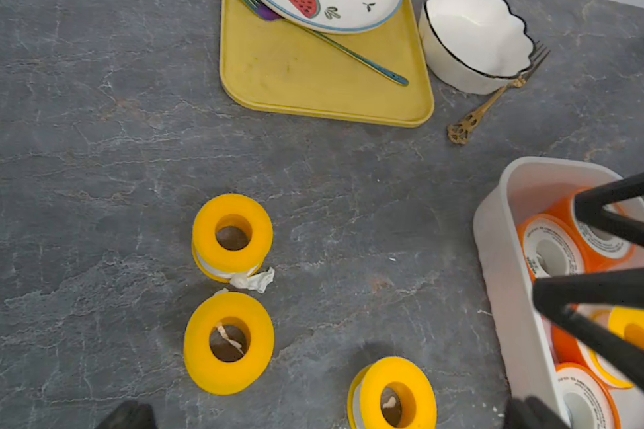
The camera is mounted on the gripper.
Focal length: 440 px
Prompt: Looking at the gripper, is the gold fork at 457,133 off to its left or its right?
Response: Right.

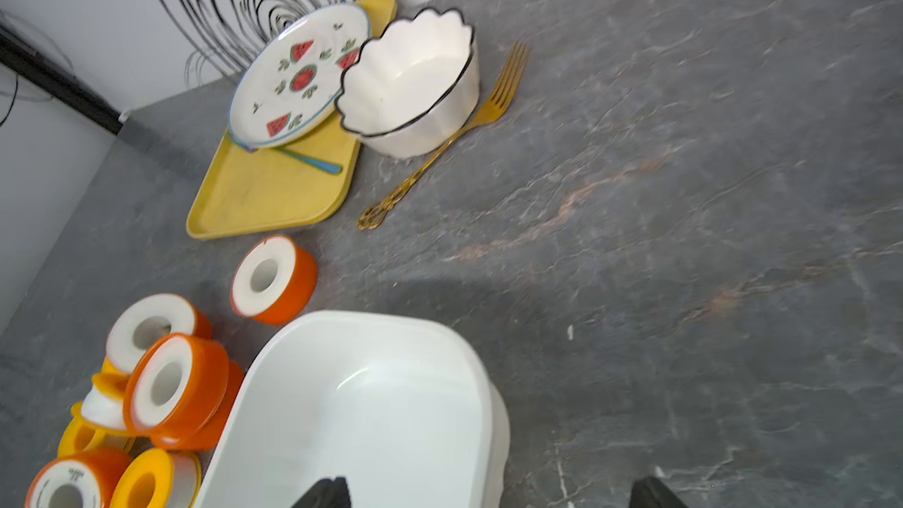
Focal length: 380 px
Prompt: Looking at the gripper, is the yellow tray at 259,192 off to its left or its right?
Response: Left.

